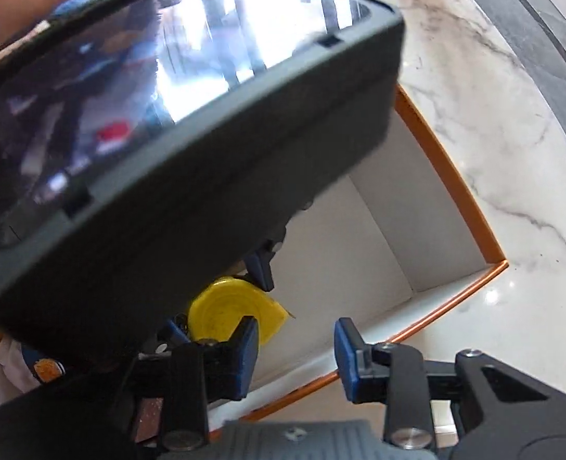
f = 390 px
Check if the surface at (562, 104) is closer to camera than the surface at (494, 342). no
Please determine how far apart the surface at (494, 342) and the surface at (511, 8) are. about 53.2 inches
distance camera the surface at (434, 42) about 14.1 inches
Please compare the surface at (511, 8) and the surface at (111, 391) and say which is nearer to the camera. the surface at (111, 391)
Nearer to camera: the surface at (224, 441), or the surface at (363, 305)? the surface at (224, 441)
Report the point-to-point distance between the surface at (434, 42) and the surface at (562, 104). about 36.3 inches
